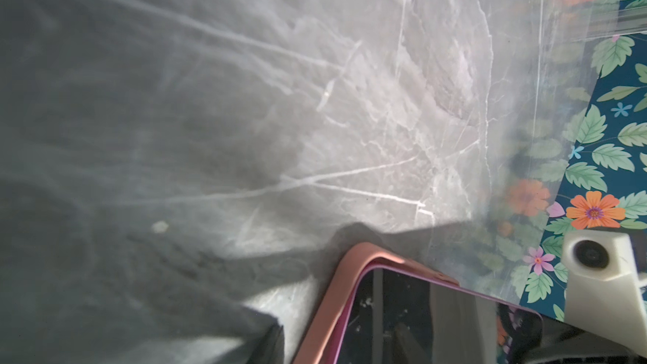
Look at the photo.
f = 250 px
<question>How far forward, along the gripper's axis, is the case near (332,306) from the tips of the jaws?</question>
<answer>about 0.9cm</answer>
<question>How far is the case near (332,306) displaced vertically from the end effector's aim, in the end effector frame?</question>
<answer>0.7cm up</answer>
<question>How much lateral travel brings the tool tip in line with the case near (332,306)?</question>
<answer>0.2cm to the left</answer>
